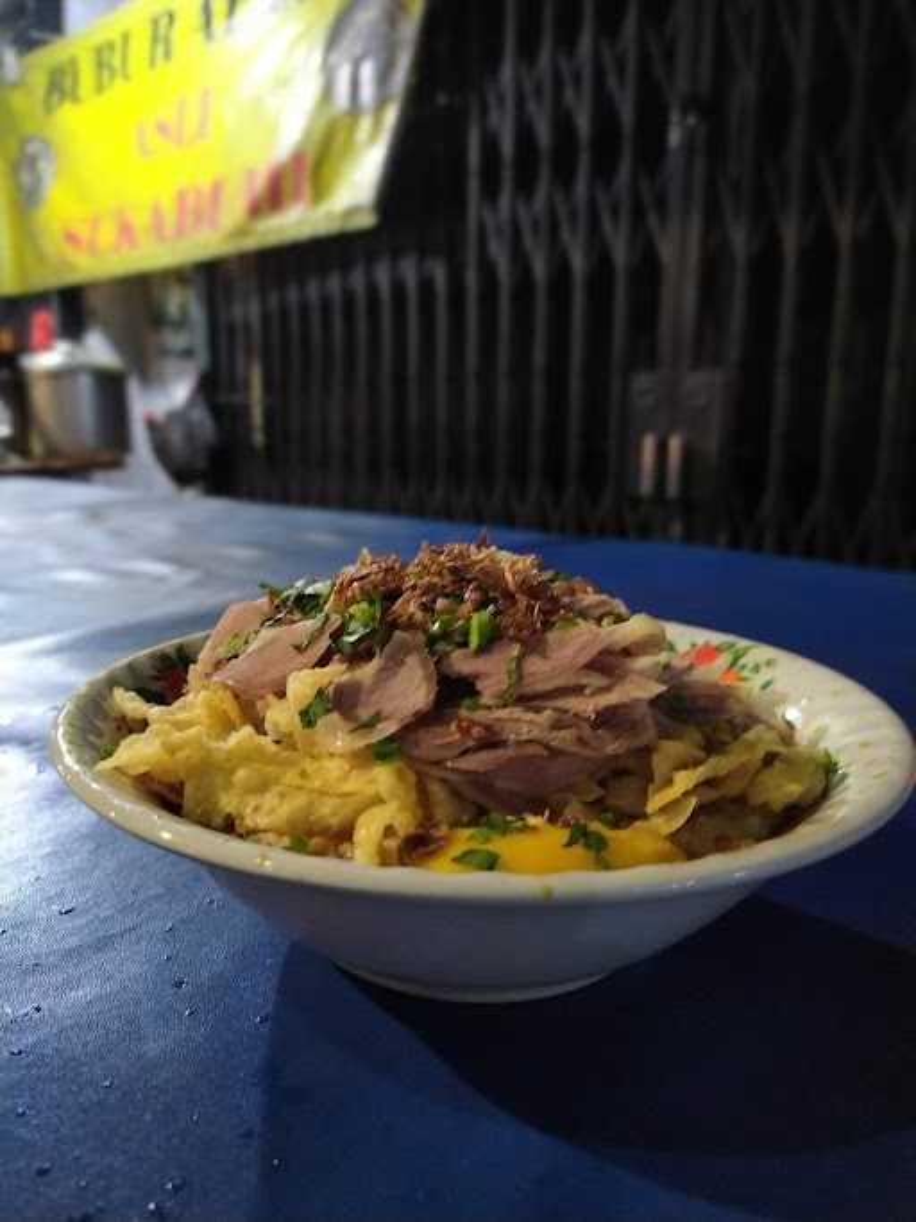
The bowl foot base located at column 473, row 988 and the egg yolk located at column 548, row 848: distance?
0.039 m
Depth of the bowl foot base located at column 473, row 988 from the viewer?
0.320 m
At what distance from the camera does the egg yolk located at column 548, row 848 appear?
0.307 m
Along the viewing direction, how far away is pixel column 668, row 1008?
0.334 m
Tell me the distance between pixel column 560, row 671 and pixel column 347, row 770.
0.058 m
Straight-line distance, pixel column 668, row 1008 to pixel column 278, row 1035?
0.091 m
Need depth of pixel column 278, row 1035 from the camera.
0.325 m
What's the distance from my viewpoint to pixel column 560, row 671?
0.348 m
